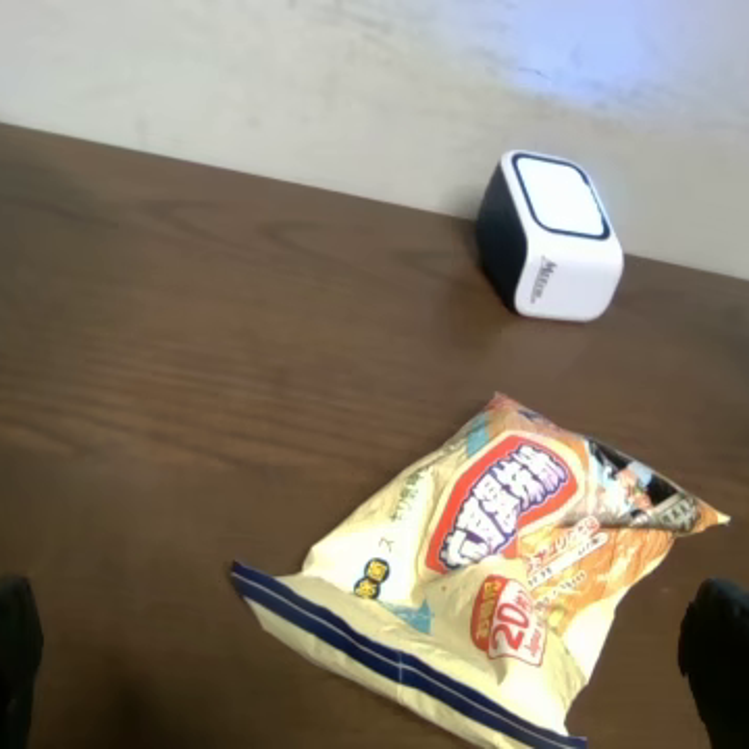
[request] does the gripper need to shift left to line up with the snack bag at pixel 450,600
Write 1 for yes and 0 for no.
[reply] 0
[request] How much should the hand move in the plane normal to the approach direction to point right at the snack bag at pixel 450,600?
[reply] right by 36 mm, down by 115 mm
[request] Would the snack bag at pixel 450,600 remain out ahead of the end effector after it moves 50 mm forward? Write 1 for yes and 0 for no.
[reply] 1
